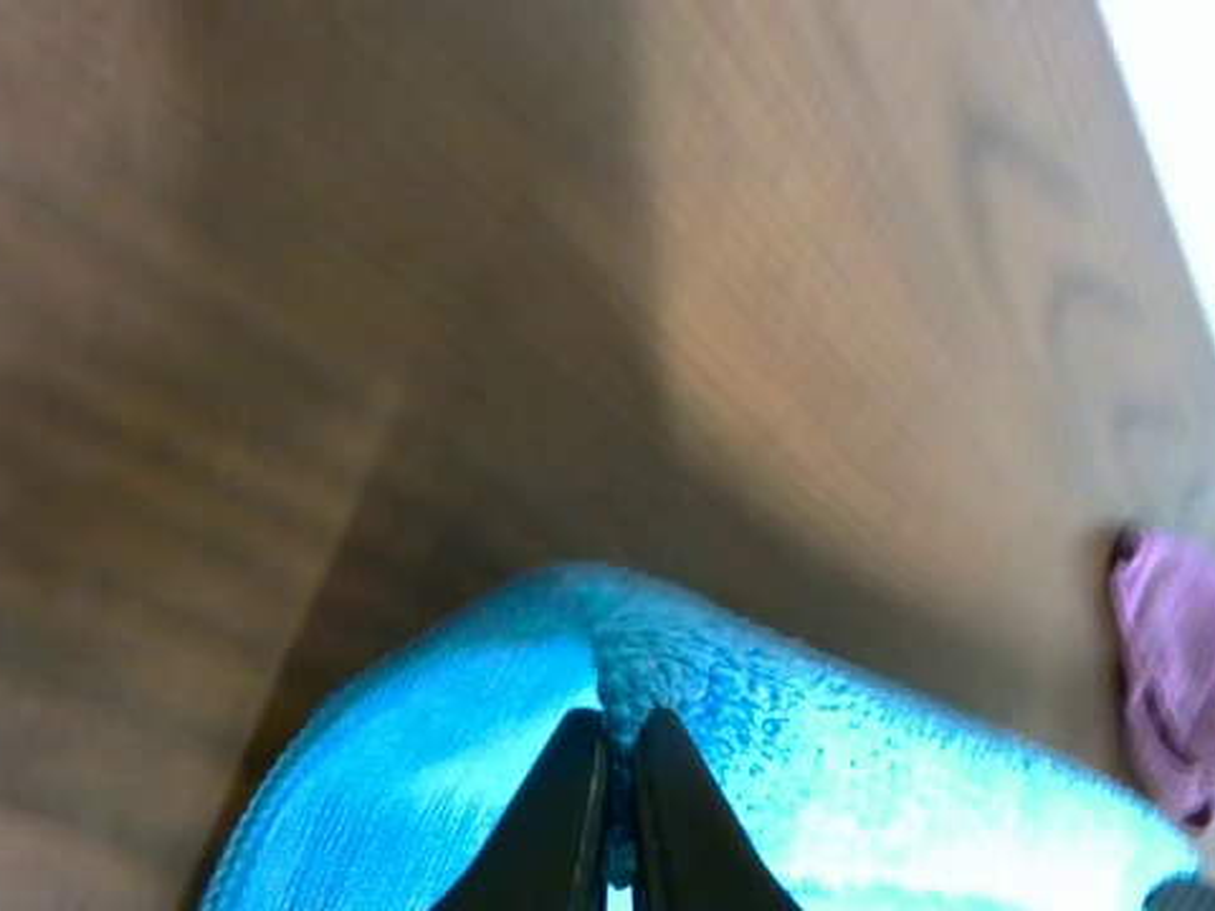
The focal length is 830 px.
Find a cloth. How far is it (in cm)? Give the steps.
Position in the image: (1201, 628)
Endpoints: (1146, 784), (1212, 552)
Apparent span = sqrt((1212 - 1146)^2 + (784 - 552)^2) = 241 px
Physical span: about 14.2 cm
Depth = focal length * physical span / apparent span = 830 * 14.2 / 241 = 48.9 cm
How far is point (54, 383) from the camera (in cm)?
11.1
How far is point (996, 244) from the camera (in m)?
0.282
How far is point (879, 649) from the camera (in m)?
0.272
